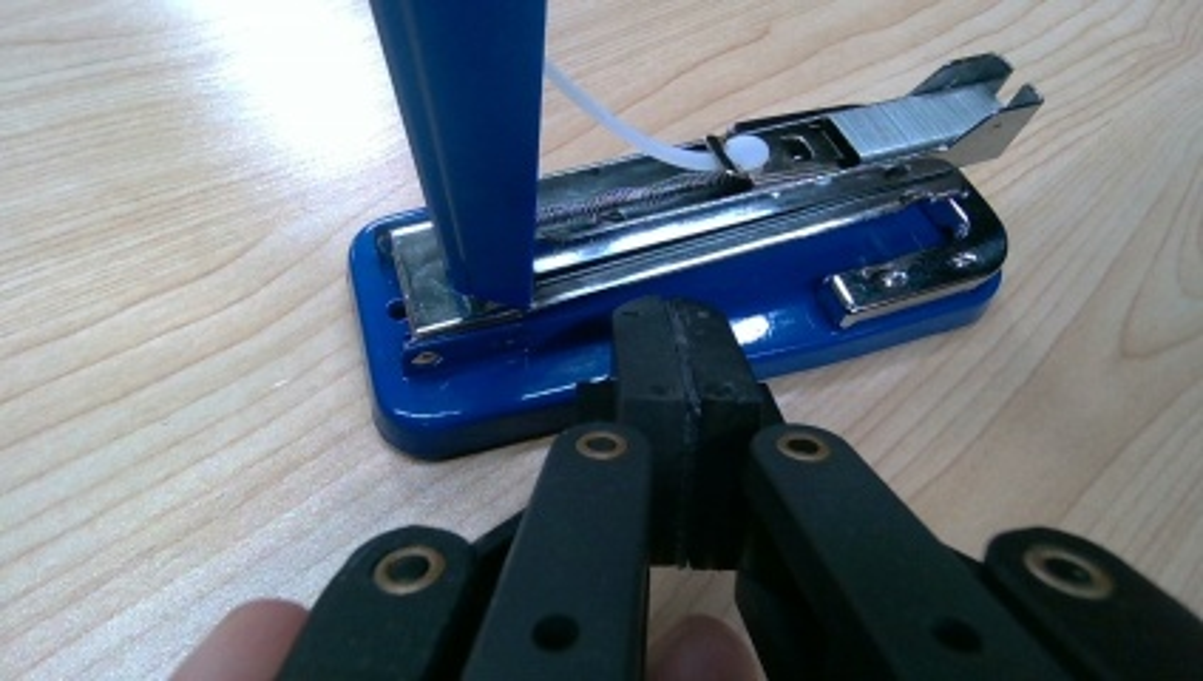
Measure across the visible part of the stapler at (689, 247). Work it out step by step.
True size ≈ 12.4 cm
Edge pixels: (381, 220), (1000, 276)
Size in the image = √((1000 - 381)² + (276 - 220)²) = 622 px
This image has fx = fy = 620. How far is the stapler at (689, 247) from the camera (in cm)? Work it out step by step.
Distance = focal length × true size / size in the image = 620 × 12.4 / 622 = 12.4 cm
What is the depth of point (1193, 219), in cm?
15.9
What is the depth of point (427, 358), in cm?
10.0
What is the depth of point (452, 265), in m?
0.094
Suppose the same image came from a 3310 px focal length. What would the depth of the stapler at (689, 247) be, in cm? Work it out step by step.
Distance = focal length × true size / size in the image = 3310 × 12.4 / 622 = 66.0 cm
